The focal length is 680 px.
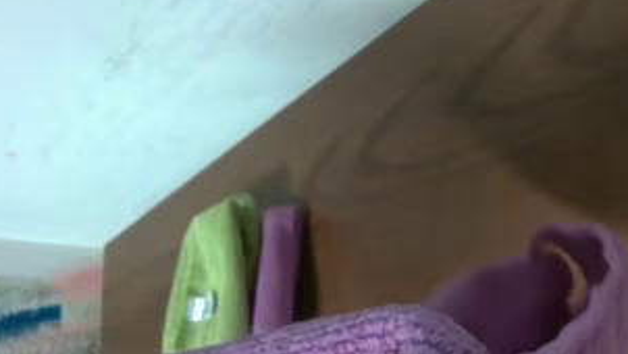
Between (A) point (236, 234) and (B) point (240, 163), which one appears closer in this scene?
(A) point (236, 234)

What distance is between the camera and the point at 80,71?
0.687m

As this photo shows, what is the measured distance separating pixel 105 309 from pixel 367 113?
604mm

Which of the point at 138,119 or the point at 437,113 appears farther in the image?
the point at 138,119

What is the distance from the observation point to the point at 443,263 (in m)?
0.479

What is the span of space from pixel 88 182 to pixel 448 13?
57.8cm

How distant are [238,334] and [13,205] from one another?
1.866 feet

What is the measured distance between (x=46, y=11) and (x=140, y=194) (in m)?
0.380

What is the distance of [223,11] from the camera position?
1.919ft

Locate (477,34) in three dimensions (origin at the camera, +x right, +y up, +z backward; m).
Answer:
(0.122, 0.106, -0.489)

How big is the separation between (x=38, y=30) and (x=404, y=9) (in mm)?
323

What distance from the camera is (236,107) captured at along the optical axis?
2.386 ft

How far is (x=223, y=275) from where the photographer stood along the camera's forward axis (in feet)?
2.031

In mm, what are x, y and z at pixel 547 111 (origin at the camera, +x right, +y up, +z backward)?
(153, 43, -423)

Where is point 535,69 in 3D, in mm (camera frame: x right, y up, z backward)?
(150, 72, -438)

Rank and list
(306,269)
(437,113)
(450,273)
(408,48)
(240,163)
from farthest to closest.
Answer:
1. (240,163)
2. (306,269)
3. (408,48)
4. (437,113)
5. (450,273)

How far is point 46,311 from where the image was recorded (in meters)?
1.196

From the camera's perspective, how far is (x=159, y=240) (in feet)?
2.977

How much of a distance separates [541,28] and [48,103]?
20.62 inches

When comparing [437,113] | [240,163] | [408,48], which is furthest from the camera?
[240,163]

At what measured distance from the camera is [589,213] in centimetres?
38.6

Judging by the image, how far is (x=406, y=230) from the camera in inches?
20.42

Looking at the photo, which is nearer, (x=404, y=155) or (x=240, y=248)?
(x=404, y=155)
